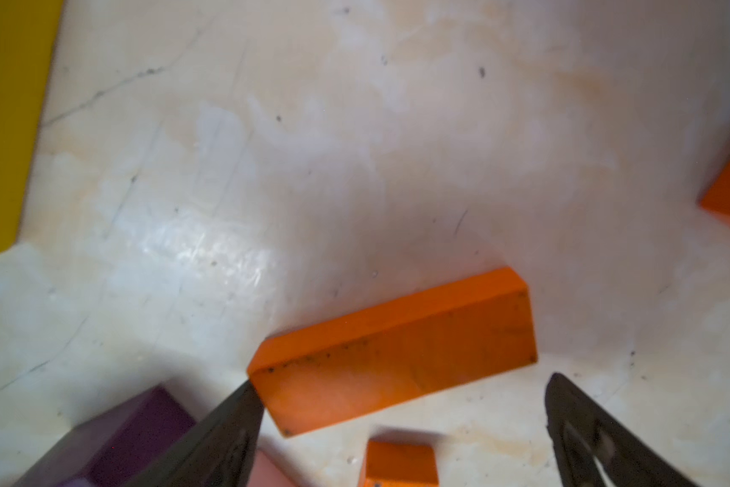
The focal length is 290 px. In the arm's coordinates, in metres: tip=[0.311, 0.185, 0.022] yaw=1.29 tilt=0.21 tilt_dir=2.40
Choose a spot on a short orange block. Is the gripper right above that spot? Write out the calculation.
Short orange block: at (397, 466)
Going straight down, the gripper lands at: (397, 400)
Gap right in the image ≈ 0.002 m
Gap up in the image ≈ -0.035 m
Image right, in the arm's axes = (cos(yaw), sin(yaw)) = (cos(1.29), sin(1.29)) = (0.277, 0.961)
Image up, in the arm's axes = (-sin(yaw), cos(yaw)) = (-0.961, 0.277)
Move = gap right × image right + gap up × image up = 0.002 × (0.277, 0.961) + (-0.035) × (-0.961, 0.277) = (0.034, -0.008) m
Goal = tip + move = (0.311, 0.185) + (0.034, -0.008) = (0.345, 0.177) m
Length of the move = √(0.034² + (-0.008)²) = 0.035 m
Lined up (within 0.02 m)? 0.035 ≥ 0.02, so no
